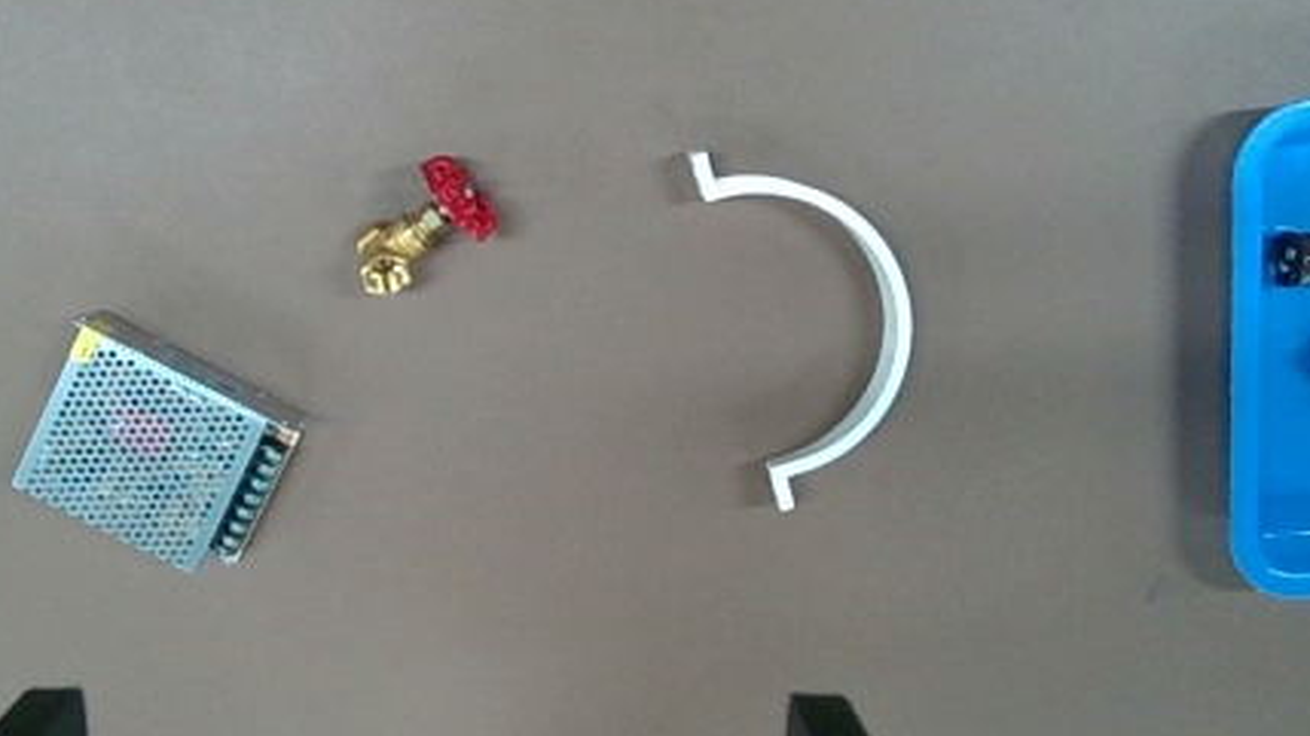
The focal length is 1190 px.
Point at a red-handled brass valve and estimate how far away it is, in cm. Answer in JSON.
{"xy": [389, 245], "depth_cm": 61.2}
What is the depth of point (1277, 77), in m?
0.615
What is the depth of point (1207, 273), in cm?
63.3
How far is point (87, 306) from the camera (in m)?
0.655
